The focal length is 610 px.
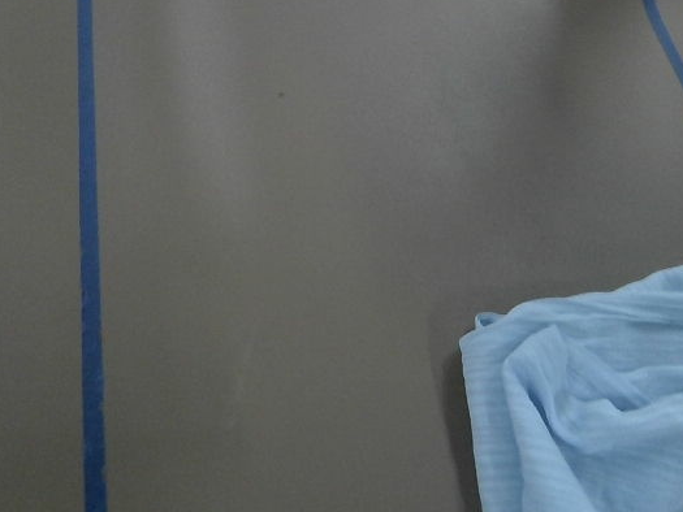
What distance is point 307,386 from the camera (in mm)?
311

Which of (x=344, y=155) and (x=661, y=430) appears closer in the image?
(x=661, y=430)

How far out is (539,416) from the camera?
28.0 cm

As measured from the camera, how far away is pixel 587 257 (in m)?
0.353

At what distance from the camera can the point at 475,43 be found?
0.417 meters

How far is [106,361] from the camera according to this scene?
310 millimetres

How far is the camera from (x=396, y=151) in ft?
1.234

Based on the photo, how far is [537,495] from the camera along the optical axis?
272mm

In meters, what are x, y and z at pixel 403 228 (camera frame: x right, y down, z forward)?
(0.037, -0.016, 0.353)

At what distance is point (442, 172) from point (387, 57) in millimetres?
95

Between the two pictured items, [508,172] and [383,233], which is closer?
[383,233]

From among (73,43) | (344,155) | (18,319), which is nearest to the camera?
(18,319)

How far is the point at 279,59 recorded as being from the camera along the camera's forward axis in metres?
0.401

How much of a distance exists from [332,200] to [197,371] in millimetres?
124

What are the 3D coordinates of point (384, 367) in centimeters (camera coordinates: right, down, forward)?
(2.3, 5.9, 31.8)

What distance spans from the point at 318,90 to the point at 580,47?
0.619 ft

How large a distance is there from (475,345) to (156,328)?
0.542ft

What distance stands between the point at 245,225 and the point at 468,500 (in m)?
0.188

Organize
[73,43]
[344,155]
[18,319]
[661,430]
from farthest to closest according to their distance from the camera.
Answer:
[73,43] > [344,155] > [18,319] > [661,430]

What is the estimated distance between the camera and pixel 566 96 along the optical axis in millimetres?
402

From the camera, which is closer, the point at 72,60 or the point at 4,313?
the point at 4,313

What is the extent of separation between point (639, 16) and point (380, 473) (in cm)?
37.2

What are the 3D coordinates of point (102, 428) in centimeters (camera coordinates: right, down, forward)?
(-11.7, 8.4, 29.7)
